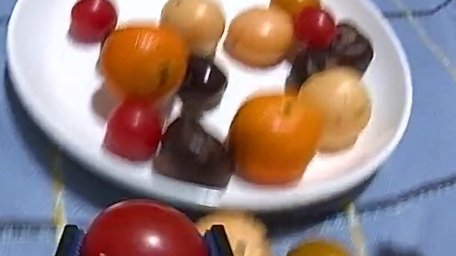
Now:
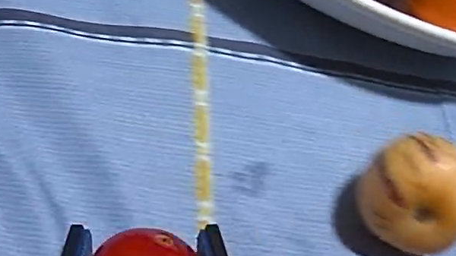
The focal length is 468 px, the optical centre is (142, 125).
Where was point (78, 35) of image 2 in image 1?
out of view
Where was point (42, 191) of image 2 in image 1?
out of view
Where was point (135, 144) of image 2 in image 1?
out of view
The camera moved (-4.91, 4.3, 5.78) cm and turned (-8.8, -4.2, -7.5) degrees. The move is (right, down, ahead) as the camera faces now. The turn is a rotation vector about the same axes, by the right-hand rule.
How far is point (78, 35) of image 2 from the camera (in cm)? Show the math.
In image 1: out of view, so can't triangulate
Depth by eye ~ 17.5 cm
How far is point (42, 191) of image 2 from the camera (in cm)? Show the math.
In image 1: out of view, so can't triangulate
Depth by eye ~ 14.4 cm
